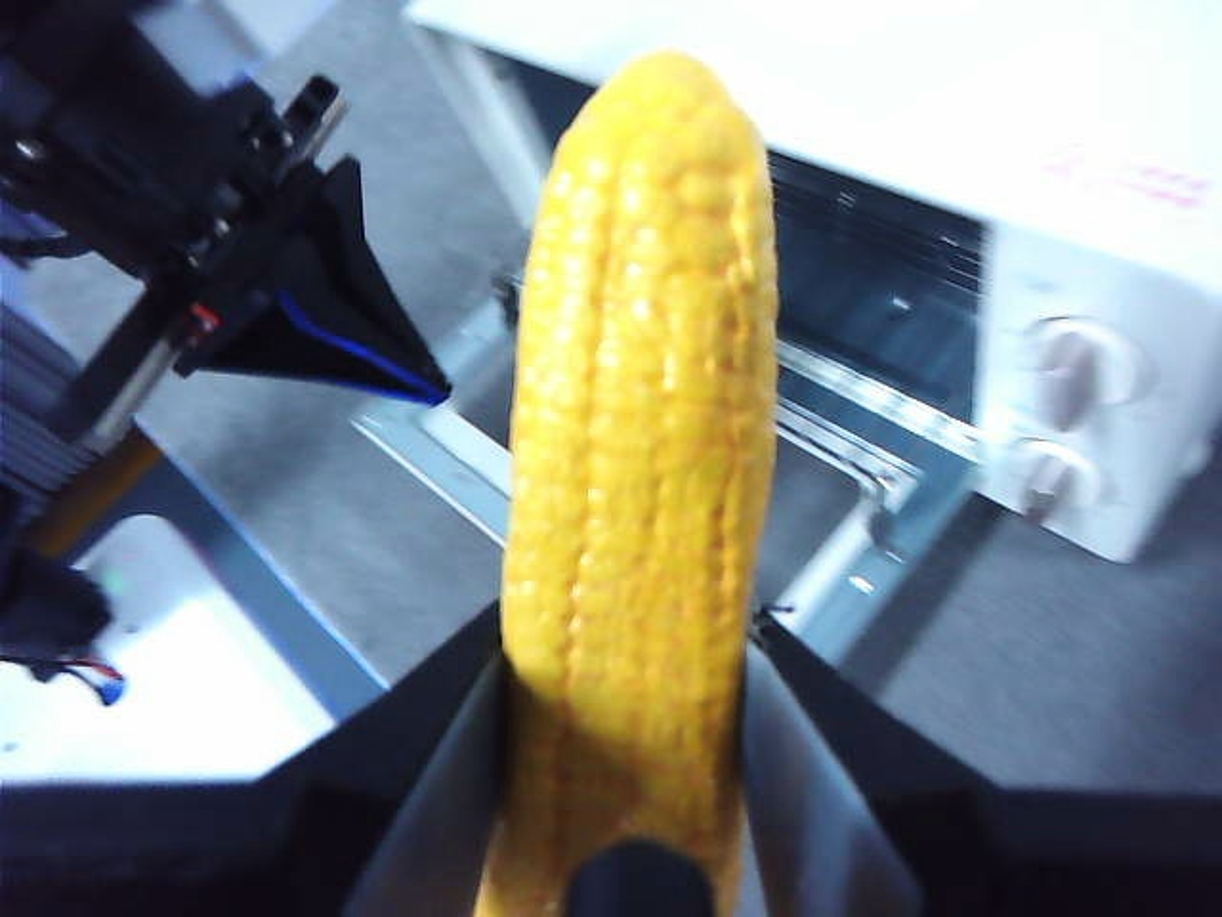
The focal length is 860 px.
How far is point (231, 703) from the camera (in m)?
0.48
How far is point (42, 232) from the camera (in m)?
0.28
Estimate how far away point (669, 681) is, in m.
0.10
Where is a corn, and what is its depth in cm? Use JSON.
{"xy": [646, 363], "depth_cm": 10.0}
